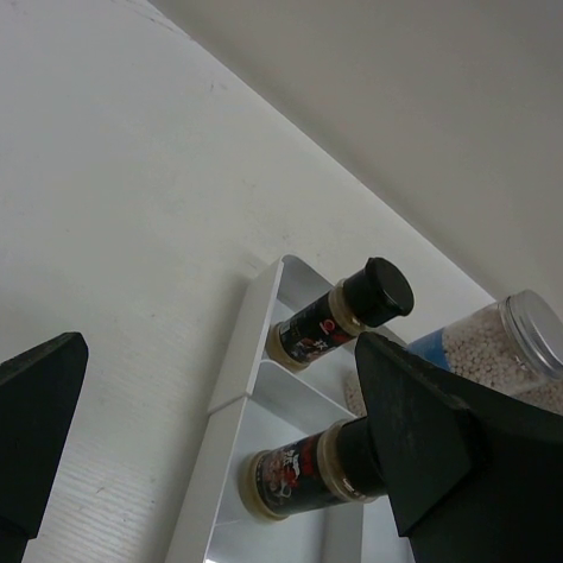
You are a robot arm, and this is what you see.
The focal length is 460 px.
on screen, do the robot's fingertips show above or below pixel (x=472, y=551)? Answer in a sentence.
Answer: In the photo, the robot's fingertips are above pixel (x=472, y=551).
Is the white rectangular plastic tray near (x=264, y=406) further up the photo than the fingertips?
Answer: No.
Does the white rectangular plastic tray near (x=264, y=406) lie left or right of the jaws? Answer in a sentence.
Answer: In the photo, the white rectangular plastic tray near (x=264, y=406) is found to the right of the gripper.
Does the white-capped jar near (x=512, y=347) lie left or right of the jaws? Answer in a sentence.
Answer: In the photo, the white-capped jar near (x=512, y=347) is found to the right of the gripper.
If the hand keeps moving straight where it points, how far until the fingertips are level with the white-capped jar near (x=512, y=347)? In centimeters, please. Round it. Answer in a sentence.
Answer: The white-capped jar near (x=512, y=347) lies ahead of the gripper tips, along the gripper axis, by 7 centimeters.
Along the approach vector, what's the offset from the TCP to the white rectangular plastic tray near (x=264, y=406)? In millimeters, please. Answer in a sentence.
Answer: The forward offset of the white rectangular plastic tray near (x=264, y=406) from the gripper's fingertips along the gripper's axis is 56 millimeters.
